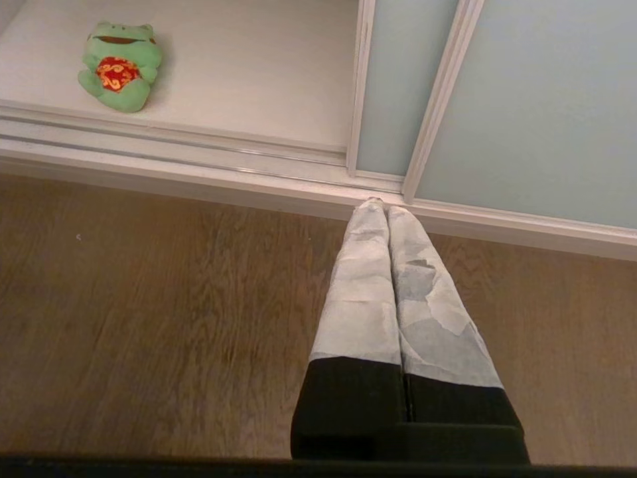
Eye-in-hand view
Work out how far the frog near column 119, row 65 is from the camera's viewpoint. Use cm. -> 74.8 centimetres
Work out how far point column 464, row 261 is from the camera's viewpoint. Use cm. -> 75.4 centimetres
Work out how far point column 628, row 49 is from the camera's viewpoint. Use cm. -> 42.0 centimetres
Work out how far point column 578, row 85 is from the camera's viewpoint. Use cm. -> 46.6 centimetres
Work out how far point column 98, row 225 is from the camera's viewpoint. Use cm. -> 77.6 centimetres
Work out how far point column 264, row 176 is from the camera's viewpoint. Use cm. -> 74.6 centimetres
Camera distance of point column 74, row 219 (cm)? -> 78.0 centimetres
